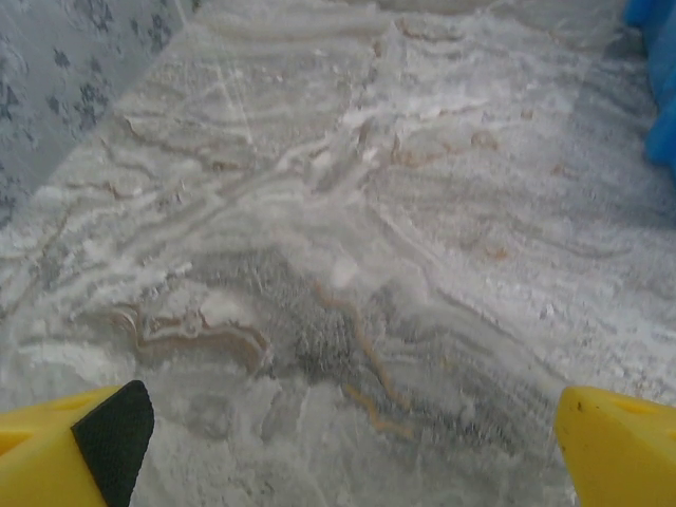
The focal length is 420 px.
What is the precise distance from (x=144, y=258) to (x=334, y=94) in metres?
0.149

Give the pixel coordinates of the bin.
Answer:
[660,90]

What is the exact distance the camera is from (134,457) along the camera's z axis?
8.8 centimetres

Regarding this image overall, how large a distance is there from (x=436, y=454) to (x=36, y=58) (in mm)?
333

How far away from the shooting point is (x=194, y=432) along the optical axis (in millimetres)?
145

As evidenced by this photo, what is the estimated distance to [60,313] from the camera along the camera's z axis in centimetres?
18.0

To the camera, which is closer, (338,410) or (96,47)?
(338,410)

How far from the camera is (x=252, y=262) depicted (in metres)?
0.187

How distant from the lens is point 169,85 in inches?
11.10

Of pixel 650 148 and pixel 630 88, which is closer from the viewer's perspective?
pixel 650 148

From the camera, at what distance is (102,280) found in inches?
7.41

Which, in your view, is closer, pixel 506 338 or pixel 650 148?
pixel 506 338

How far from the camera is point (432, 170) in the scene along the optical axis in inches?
8.30

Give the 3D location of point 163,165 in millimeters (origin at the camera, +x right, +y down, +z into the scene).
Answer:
(-101, -50, 232)

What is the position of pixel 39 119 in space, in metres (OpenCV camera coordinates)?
(-0.204, -0.090, 0.275)

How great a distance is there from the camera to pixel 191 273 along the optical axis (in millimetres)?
186

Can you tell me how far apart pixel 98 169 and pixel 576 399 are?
0.253 metres

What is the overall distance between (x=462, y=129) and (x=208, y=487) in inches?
8.05
